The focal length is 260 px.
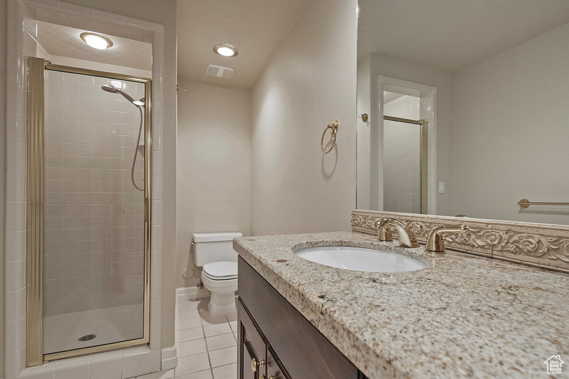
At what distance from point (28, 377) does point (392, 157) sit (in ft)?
7.15

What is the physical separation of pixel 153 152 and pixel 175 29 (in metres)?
0.80

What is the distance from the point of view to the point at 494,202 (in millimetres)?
745

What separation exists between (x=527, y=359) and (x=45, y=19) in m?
2.33

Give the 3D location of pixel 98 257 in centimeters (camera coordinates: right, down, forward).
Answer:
(-119, 44, 169)

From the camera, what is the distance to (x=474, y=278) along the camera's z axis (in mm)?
534

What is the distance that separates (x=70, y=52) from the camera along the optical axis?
2014mm

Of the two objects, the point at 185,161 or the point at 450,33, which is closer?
the point at 450,33

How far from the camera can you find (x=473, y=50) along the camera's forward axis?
2.66 ft

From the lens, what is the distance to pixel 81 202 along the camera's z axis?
1651 mm

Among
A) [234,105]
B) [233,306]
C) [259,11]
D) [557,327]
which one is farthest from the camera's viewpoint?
[234,105]

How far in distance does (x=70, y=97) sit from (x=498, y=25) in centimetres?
210

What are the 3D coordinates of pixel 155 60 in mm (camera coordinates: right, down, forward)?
(-795, -800, 1634)

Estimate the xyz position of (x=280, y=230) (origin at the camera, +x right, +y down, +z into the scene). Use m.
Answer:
(-0.04, 0.35, 2.24)

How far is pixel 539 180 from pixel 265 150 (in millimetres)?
2153

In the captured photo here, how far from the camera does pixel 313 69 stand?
170cm

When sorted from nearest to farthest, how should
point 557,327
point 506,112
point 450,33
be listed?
1. point 557,327
2. point 506,112
3. point 450,33

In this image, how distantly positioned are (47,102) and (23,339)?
4.35 feet

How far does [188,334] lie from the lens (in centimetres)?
208

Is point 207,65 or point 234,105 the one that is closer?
point 207,65

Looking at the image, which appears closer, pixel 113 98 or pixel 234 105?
pixel 113 98

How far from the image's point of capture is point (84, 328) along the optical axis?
5.34 feet

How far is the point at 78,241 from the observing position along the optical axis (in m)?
1.63
